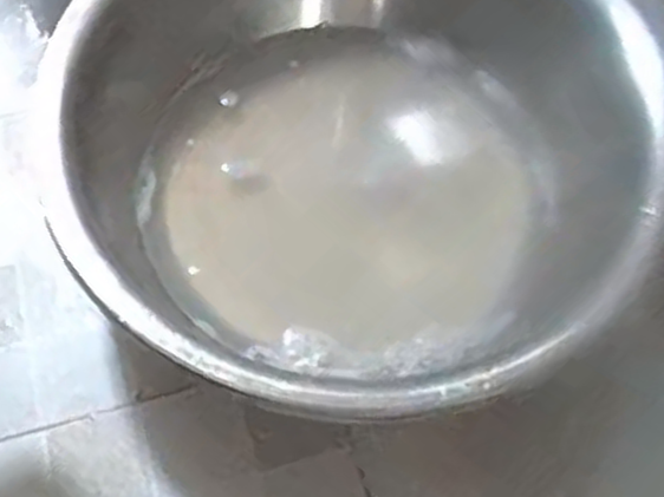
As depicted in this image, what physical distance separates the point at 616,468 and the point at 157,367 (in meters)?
0.352

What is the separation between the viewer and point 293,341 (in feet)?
2.159

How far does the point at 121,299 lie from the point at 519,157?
37.9 cm

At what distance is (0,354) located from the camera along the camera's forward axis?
69.3 centimetres

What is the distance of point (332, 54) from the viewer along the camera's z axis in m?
0.811

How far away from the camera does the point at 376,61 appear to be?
801mm

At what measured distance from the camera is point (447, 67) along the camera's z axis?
2.592 ft

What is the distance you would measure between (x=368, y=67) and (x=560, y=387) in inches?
12.74

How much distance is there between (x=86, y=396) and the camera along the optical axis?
0.681 m

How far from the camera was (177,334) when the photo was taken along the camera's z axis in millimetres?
555

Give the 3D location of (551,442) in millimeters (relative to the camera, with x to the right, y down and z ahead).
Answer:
(167, 147, 699)

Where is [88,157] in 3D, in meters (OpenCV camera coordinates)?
(-0.205, -0.076, 0.720)

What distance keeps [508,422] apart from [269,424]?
191 mm

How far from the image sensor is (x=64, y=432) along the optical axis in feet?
2.193

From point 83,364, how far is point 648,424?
43.3 cm

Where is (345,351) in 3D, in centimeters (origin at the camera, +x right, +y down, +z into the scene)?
(0.9, 7.5, 65.0)

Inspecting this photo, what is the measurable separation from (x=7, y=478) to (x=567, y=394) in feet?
1.423

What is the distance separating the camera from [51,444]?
0.664 m
